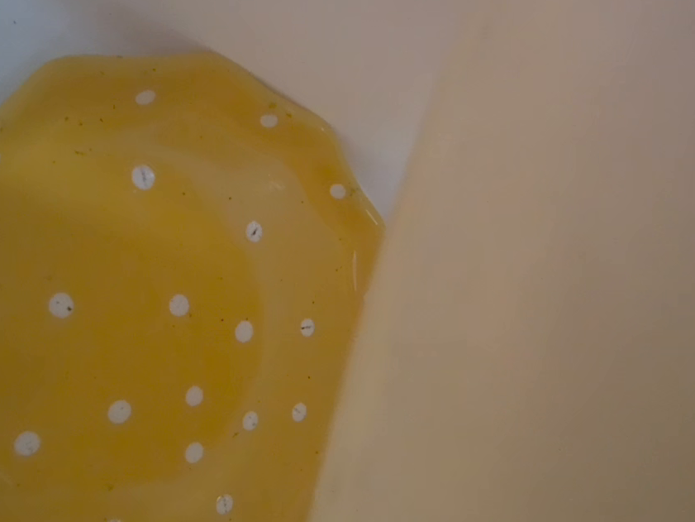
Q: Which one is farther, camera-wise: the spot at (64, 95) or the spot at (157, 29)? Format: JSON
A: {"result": "spot at (157, 29)"}
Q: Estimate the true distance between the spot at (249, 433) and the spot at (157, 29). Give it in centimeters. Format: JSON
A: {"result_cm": 15.0}
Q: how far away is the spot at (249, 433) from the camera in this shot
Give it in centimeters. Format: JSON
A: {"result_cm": 22.8}
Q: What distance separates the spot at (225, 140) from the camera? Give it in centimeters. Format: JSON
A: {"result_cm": 21.8}
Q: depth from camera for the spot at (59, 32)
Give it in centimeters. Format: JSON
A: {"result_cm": 19.4}
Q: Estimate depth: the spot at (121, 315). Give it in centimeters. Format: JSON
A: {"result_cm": 19.7}
